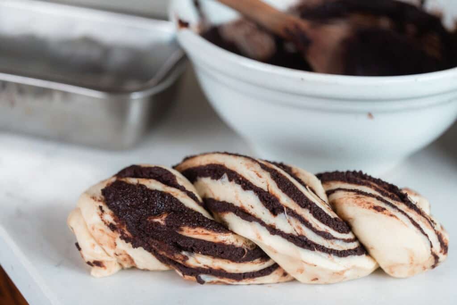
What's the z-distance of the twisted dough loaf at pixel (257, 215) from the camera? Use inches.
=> It's about 21.1 in away.
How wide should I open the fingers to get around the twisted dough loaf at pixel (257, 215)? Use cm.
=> My estimate is 7.5 cm.
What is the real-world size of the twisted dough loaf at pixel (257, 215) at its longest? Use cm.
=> Best guess, 23.5 cm.
